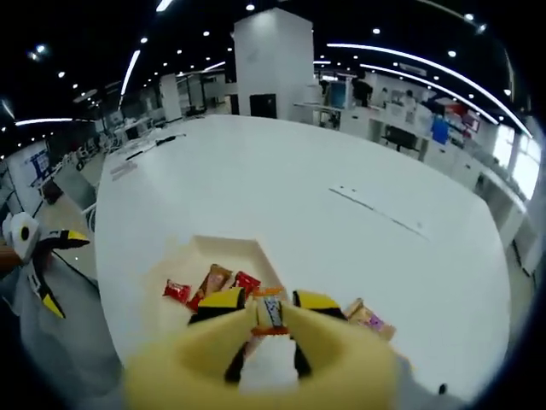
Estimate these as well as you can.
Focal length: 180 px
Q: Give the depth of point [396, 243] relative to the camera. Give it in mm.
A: 291 millimetres
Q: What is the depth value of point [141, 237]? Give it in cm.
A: 32.7 centimetres
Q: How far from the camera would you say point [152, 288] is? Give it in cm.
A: 21.4 centimetres
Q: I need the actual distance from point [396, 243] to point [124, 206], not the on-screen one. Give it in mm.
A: 721 millimetres
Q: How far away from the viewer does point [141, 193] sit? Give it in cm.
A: 47.1 centimetres
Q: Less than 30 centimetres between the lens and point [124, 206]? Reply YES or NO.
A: NO
